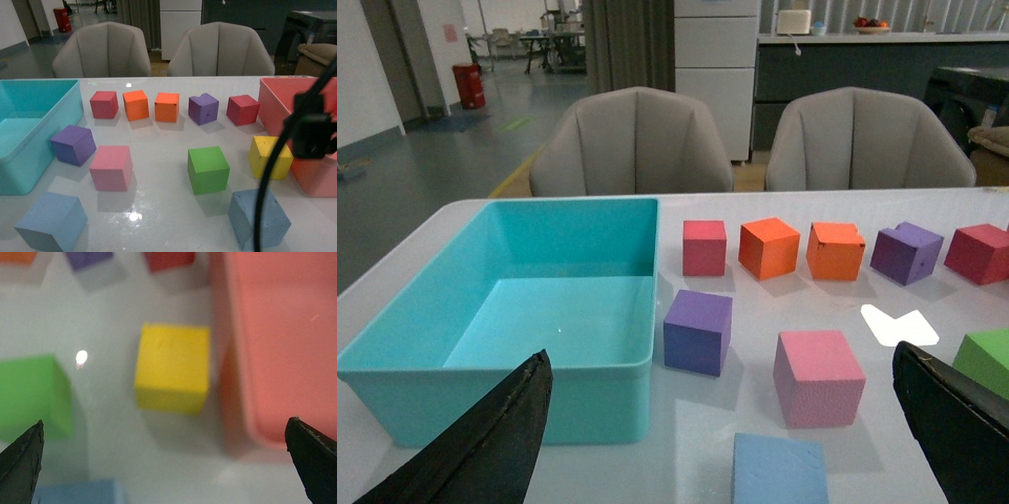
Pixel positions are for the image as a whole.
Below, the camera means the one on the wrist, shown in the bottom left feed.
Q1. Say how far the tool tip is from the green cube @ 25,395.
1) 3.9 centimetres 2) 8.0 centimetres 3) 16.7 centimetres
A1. 3)

